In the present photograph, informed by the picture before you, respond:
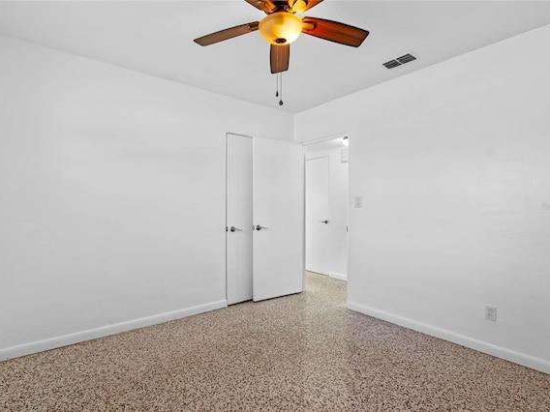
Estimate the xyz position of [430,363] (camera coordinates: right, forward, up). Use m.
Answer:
(1.22, 2.48, -1.24)

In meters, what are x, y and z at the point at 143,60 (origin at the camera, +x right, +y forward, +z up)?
(-1.23, 2.86, 1.36)

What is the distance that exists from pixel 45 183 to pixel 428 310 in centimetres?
368

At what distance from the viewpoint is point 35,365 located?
2.36 m

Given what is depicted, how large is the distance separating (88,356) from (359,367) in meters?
2.18

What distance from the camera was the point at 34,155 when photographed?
2.54 meters

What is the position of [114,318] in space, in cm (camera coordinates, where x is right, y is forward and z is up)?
(-156, 296, -109)

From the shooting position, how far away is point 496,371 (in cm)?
238

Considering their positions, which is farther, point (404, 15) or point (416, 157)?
point (416, 157)

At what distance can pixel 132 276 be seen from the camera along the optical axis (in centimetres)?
307

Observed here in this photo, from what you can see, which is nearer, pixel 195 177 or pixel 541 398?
pixel 541 398

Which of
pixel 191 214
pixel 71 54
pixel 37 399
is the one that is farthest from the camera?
pixel 191 214

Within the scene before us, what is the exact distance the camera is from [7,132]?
2.42 meters

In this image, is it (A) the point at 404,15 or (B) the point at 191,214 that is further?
(B) the point at 191,214

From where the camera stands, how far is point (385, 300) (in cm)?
341

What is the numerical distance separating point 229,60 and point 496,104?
2338 millimetres

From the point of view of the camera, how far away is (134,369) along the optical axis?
2.31 meters

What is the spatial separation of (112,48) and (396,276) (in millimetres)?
3477

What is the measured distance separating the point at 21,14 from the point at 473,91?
361cm

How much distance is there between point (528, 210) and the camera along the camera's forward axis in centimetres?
249

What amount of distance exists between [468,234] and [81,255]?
348cm

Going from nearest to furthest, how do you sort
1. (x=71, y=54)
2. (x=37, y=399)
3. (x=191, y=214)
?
(x=37, y=399) < (x=71, y=54) < (x=191, y=214)

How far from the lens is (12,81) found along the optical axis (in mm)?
2449
